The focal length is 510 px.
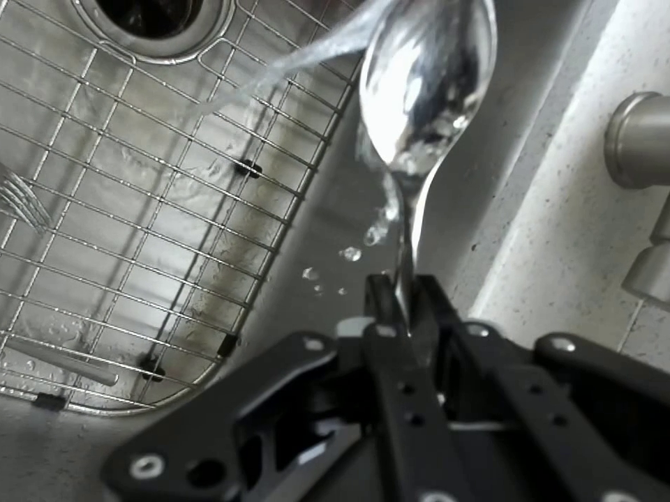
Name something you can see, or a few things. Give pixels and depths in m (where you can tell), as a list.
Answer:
- steel sink (456, 209): 0.309 m
- spoon (430, 76): 0.172 m
- wire rack (283, 226)
- drain (146, 17)

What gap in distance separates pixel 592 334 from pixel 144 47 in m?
0.374

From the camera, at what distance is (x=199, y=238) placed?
43.4cm

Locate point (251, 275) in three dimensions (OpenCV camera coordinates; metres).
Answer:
(-0.075, 0.021, 0.453)

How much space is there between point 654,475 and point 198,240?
0.378m

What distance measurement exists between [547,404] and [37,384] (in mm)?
403

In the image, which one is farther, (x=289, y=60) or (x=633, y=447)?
(x=289, y=60)

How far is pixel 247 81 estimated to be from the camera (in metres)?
0.432

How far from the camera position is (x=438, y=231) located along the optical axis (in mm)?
314

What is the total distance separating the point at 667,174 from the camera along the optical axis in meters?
0.278

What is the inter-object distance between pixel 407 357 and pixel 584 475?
0.045 metres

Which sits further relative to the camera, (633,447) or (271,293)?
(271,293)

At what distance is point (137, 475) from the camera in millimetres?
79

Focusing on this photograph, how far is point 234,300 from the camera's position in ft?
1.476

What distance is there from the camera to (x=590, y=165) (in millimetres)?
294

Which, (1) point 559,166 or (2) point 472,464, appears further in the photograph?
(1) point 559,166

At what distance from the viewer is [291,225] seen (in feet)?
1.516

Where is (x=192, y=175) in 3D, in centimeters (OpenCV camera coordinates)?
(-11.8, -6.3, 41.9)
